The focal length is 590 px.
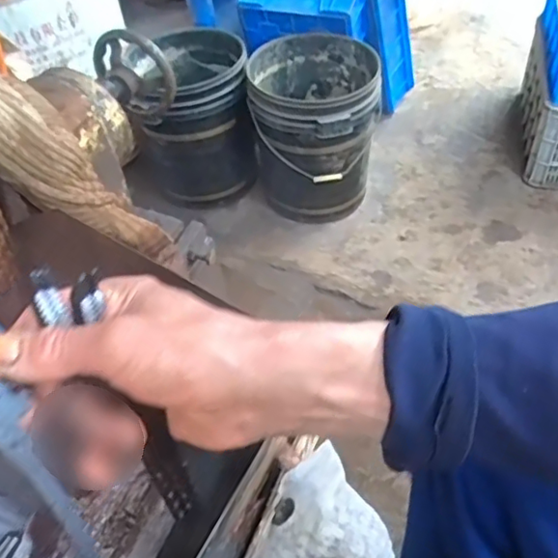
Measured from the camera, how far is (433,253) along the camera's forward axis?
170.2 centimetres

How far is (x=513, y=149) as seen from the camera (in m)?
2.058

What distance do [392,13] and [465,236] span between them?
76.6 cm

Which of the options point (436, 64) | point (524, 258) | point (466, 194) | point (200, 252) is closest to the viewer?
point (200, 252)

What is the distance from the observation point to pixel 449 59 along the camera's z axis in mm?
2477

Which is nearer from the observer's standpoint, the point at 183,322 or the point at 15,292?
the point at 183,322

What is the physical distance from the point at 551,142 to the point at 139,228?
1539mm

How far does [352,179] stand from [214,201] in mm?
446

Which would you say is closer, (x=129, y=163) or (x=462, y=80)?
(x=129, y=163)

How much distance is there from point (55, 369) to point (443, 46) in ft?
8.750

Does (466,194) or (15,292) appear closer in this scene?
(15,292)

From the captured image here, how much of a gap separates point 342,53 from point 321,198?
426mm

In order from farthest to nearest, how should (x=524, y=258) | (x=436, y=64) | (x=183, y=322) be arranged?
(x=436, y=64) → (x=524, y=258) → (x=183, y=322)

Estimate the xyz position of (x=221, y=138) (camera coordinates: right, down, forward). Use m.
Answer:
(-0.168, -0.411, 1.730)

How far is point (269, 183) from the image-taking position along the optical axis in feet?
6.032

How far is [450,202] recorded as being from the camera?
1.854 meters

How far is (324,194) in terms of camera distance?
181.2 cm

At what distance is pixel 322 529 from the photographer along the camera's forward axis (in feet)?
1.711

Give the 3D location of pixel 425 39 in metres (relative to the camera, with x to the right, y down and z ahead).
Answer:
(0.647, -1.061, 2.618)

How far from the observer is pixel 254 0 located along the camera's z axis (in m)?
1.732

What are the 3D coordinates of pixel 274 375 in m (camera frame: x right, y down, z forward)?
(-0.002, 0.041, 0.256)

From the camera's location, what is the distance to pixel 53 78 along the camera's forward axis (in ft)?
2.059

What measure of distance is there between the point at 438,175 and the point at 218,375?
1.824m
